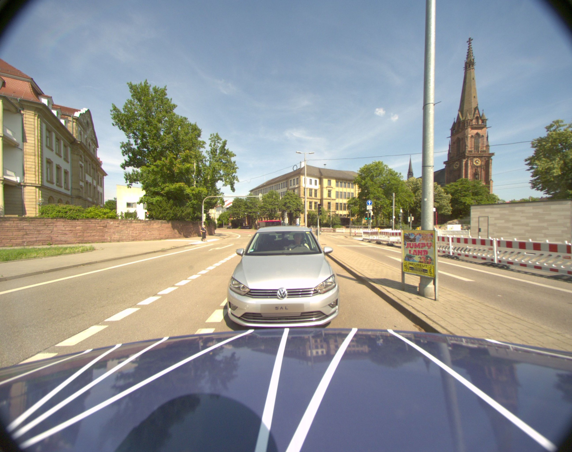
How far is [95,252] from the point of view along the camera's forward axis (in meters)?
12.8

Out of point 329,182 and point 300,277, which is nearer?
point 300,277

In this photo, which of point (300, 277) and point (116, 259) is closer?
point (300, 277)

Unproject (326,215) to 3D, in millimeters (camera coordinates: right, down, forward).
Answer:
(12681, -4102, 65525)

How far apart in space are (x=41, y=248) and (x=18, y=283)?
1000 cm

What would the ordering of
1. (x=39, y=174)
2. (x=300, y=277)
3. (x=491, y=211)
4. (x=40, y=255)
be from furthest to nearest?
1. (x=39, y=174)
2. (x=491, y=211)
3. (x=40, y=255)
4. (x=300, y=277)

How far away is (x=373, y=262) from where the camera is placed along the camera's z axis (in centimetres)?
880

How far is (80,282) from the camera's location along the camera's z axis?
6.61m

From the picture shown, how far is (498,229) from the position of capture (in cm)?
1186

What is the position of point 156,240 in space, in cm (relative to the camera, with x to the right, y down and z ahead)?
(-1487, 142, 2289)

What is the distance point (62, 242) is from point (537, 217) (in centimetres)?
3229

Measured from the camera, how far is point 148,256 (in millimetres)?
12463

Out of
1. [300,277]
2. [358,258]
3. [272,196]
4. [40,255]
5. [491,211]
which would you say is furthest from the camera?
[272,196]

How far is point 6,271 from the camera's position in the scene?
7599mm

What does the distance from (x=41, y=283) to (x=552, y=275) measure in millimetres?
16173

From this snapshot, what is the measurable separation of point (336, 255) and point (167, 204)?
2257cm

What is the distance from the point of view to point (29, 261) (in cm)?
927

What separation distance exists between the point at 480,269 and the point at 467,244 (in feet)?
5.45

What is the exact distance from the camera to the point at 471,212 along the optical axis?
1273 centimetres

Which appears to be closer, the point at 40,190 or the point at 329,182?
the point at 40,190

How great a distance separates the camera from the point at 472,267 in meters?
8.20

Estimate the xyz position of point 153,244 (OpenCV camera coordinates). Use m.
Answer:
(-12.36, 1.50, 18.50)

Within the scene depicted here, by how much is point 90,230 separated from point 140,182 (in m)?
12.5
